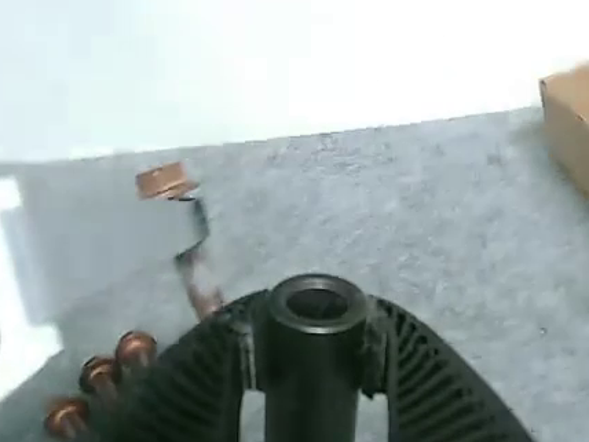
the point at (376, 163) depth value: 0.442 m
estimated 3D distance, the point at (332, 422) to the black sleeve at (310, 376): 0.012 m
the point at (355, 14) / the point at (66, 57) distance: 0.286 m
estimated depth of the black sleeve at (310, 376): 0.109 m
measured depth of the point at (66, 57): 0.585 m
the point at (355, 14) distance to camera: 0.451 m
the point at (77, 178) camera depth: 0.611 m
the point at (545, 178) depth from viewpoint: 0.356 m
